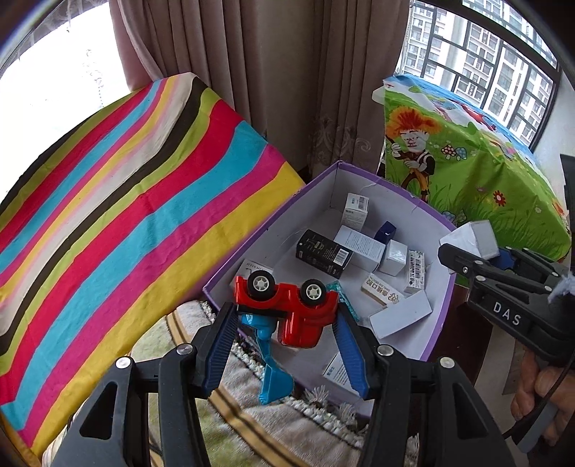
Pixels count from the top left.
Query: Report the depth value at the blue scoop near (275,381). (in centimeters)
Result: approximately 10 cm
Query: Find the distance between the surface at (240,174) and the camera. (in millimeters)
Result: approximately 337 mm
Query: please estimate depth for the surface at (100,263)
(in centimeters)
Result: approximately 25 cm
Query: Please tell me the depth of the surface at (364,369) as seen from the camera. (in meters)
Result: approximately 0.07 m
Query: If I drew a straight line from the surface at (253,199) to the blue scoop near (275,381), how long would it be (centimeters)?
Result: approximately 25 cm
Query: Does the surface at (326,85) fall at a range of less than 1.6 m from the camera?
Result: yes
